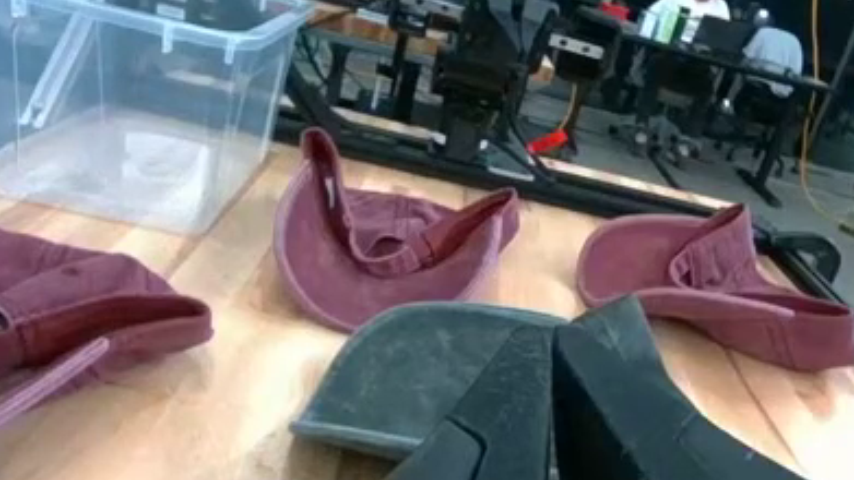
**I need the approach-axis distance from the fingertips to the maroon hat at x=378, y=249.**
Close to 40 centimeters.

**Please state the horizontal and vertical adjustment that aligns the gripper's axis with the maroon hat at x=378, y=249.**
The alignment correction needed for the maroon hat at x=378, y=249 in the tool frame is 10 centimeters to the left and 13 centimeters down.

